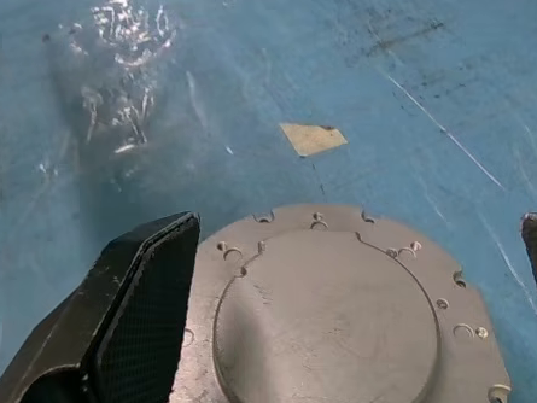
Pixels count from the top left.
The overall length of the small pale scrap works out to three centimetres.
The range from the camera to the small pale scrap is twenty-four centimetres.
